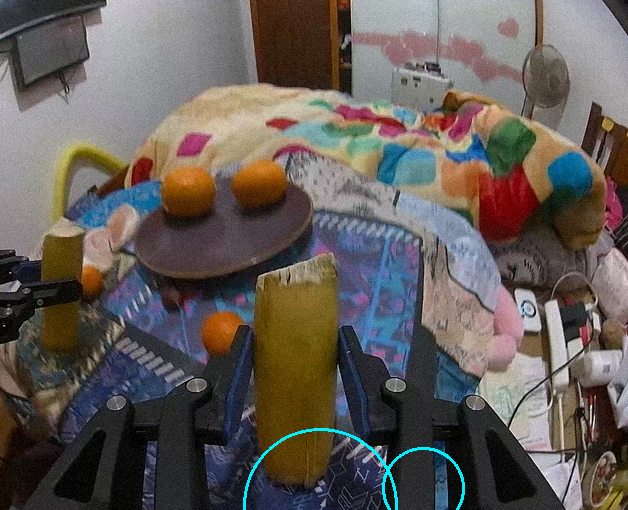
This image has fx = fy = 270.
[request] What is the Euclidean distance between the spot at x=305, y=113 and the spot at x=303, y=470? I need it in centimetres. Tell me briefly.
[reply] Somewhere around 79.4 centimeters.
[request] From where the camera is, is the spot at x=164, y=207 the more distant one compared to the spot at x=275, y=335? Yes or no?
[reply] Yes.
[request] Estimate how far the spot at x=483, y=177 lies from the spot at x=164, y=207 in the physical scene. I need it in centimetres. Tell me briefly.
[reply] roughly 55.2 centimeters
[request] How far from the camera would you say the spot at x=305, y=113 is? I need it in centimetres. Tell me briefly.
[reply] Around 70.9 centimeters.
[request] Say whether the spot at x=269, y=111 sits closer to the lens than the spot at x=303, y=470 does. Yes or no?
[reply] No.
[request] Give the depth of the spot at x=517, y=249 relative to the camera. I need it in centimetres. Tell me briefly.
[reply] Roughly 43.4 centimeters from the viewpoint.
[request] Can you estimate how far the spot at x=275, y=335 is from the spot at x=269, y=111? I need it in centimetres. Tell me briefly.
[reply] About 77.0 centimeters, straight-line.
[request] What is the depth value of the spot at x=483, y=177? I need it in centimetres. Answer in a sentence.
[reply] The depth is 44.8 centimeters.
